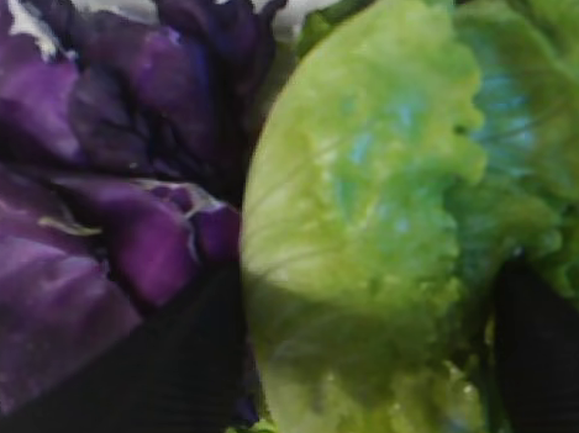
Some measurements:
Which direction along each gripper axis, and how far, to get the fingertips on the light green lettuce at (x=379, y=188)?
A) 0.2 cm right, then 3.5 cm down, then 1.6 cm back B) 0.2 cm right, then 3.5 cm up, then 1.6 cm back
B)
